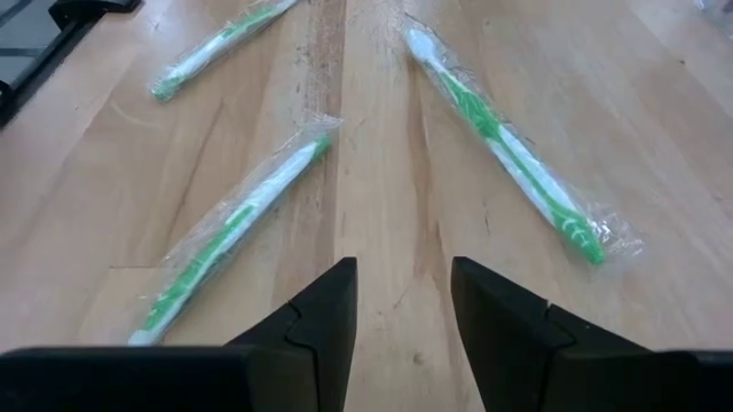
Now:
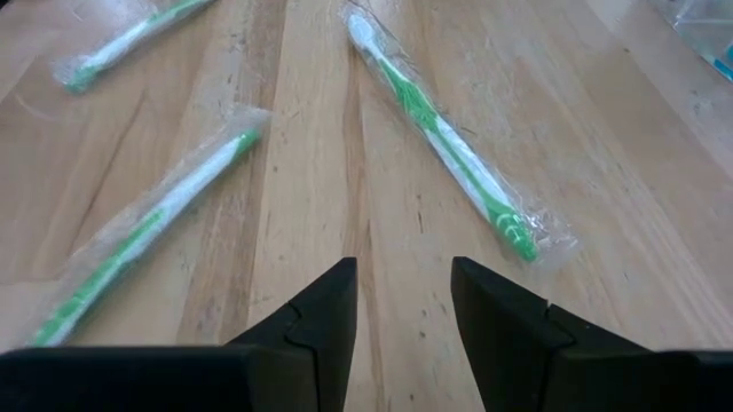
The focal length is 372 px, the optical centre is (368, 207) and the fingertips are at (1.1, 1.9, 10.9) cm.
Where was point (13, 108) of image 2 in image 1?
[110, 114]
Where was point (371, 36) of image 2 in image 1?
[431, 49]
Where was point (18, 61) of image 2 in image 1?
[111, 72]
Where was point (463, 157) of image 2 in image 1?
[528, 165]
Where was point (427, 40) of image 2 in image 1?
[482, 53]
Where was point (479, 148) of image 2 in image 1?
[541, 156]
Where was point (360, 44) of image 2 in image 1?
[420, 57]
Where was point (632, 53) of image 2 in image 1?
[688, 65]
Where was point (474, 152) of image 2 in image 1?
[538, 160]
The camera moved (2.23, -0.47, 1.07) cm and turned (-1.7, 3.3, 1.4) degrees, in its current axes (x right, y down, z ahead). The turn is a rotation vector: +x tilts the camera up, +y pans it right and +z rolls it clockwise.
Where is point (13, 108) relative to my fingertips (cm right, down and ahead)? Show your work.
In image 1: (110, 114)
Lens distortion: small
With the camera's turn undone = (110, 114) rotated by (1.7, -3.3, -1.4) degrees = (72, 105)
Disparity in x = 72 - 13 = 59 px
Pixels from centre = 72 - 368 = -296 px
Depth = (focal length * move right - pixels from centre * move ahead) / disparity = (372 * 2.23 - (-296) * 1.07) / 59 = (829.56 - (-316.72)) / 59 = 1146.28 / 59 = 19.4 cm
Right of the camera: about -18.7 cm
Down from the camera: about -5.3 cm
Offset = (right, down, depth) - fingertips = (-18.7, -5.3, 19.4) - (1.1, 1.9, 10.9) = (-19.8, -7.2, 8.5) cm
Between the fingers? no
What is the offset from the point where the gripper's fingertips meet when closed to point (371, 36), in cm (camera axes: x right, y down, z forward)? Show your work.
In image 1: (431, 49)
Lens distortion: small
With the camera's turn undone = (431, 49) rotated by (1.7, -3.3, -1.4) degrees = (406, 36)
Disparity in x = 406 - 371 = 35 px
Pixels from centre = 406 - 368 = 38 px
Depth = (focal length * move right - pixels from centre * move ahead) / disparity = (372 * 2.23 - 38 * 1.07) / 35 = (829.56 - 40.66) / 35 = 788.9 / 35 = 22.5 cm
Right of the camera: about 0.2 cm
Down from the camera: about -10.5 cm
Offset = (right, down, depth) - fingertips = (0.2, -10.5, 22.5) - (1.1, 1.9, 10.9) = (-0.9, -12.4, 11.6) cm
Between the fingers? no
